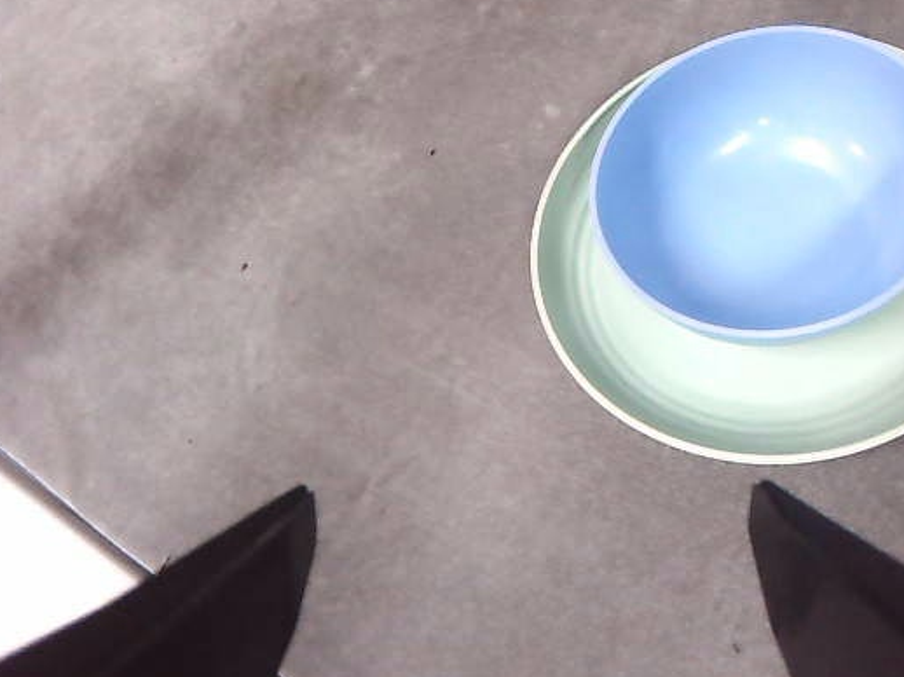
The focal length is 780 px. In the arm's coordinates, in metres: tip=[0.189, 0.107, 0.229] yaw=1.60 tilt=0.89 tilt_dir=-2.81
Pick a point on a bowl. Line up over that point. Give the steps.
Bowl: pixel (775, 173)
Where the gripper would land: (714, 635)
Gap right in the picture: about 0.048 m
Gap up in the picture: about 0.196 m
Picture right, in the arm's axes = (cos(yaw), sin(yaw)) = (cos(1.60), sin(1.60)) = (-0.029, 1.000)
Picture up, in the arm's axes = (-sin(yaw), cos(yaw)) = (-1.000, -0.029)
Move = gap right * picture right + gap up * picture up = 0.048 * (-0.029, 1.000) + 0.196 * (-1.000, -0.029) = (-0.197, 0.042) m
Target = tip + move = (0.189, 0.107) + (-0.197, 0.042) = (-0.008, 0.149) m
Length of the move = sqrt((-0.197)^2 + 0.042^2) = 0.201 m
Lined up to begin with (within 0.02 m)? 0.201 >= 0.02, so no
